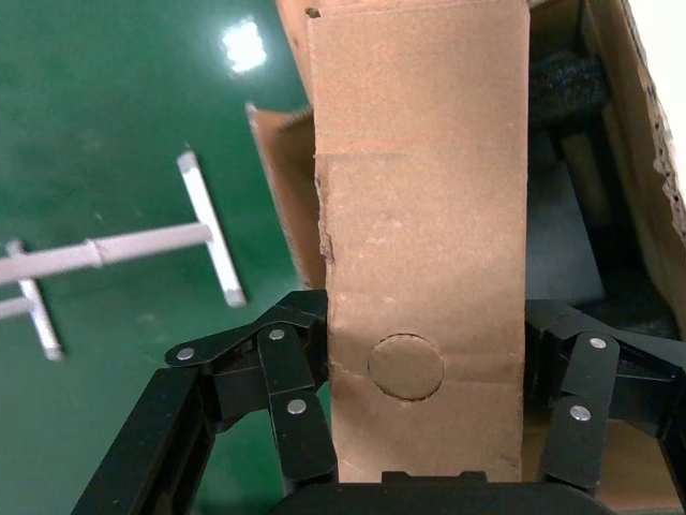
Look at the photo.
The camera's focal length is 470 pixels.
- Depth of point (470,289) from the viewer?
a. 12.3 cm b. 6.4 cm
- a
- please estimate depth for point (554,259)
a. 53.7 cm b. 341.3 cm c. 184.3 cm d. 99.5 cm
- a
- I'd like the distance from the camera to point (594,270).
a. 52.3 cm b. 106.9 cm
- a
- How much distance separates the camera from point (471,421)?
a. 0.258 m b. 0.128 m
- b
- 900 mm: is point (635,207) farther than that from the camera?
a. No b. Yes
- a
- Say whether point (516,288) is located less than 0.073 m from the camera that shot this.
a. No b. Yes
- a
